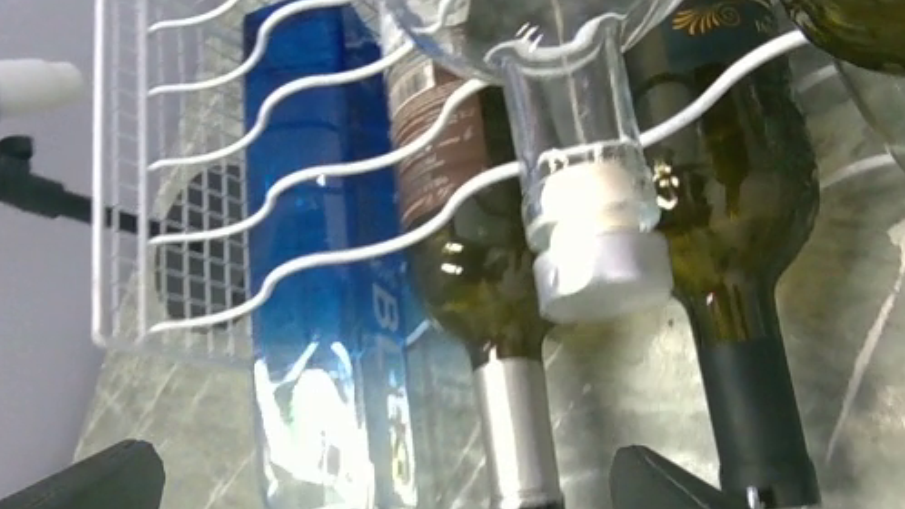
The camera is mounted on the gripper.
(1) The wine rack at pixel (173, 300) must be brought in line with the gripper. Does it move left or right in the image?
Solution: right
(2) Which side of the blue bottle at pixel (329, 326) are the jaws on in the picture, left or right?
Solution: right
(3) fingertips short of the blue bottle at pixel (329, 326) after moving the gripper 4.5 inches forward?
Solution: yes
(4) Moving forward 18 inches, would the gripper's fingertips stop short of the wine rack at pixel (173, 300)?
Solution: no
